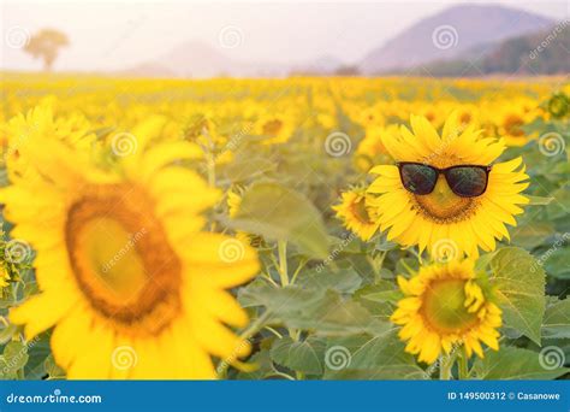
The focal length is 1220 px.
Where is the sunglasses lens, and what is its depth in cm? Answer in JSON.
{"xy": [467, 181], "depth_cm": 187.2}
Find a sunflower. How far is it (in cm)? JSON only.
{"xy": [443, 201], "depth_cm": 192.0}
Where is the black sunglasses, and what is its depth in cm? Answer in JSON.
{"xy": [452, 175], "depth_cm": 189.5}
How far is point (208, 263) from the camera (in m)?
1.478
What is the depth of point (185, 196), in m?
1.451
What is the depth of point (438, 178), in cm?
190.5
